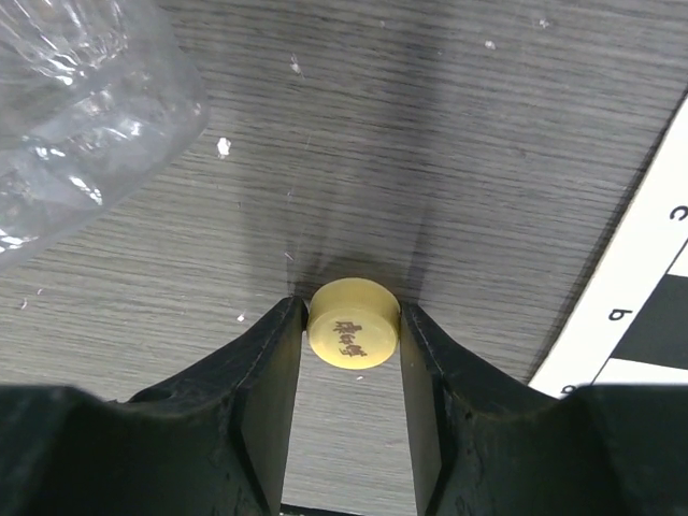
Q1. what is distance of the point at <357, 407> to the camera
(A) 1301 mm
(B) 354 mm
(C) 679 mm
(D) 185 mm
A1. (D) 185 mm

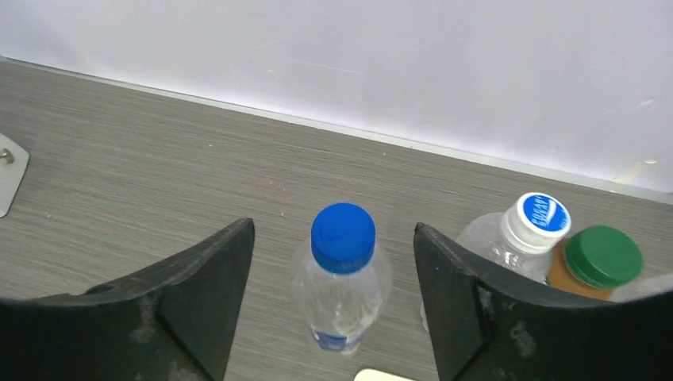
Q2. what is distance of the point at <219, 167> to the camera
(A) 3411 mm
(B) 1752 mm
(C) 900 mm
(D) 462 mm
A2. (D) 462 mm

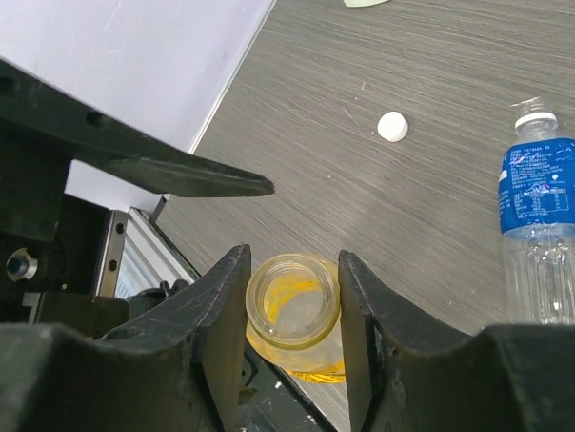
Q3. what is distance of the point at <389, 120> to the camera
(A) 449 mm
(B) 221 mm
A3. (A) 449 mm

